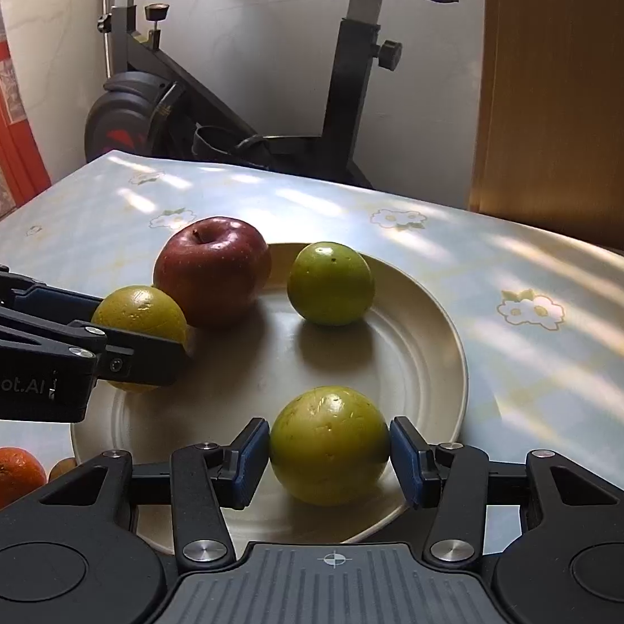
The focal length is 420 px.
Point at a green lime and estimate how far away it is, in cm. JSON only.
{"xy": [328, 437], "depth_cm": 13.0}
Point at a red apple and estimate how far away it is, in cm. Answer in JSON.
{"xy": [212, 266], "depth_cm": 20.7}
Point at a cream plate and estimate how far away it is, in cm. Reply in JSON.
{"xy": [403, 355], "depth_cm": 22.0}
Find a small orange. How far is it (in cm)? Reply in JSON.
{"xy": [12, 472], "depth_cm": 15.2}
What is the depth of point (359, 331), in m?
0.237
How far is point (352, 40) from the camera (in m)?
0.579
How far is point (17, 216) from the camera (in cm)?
42.9
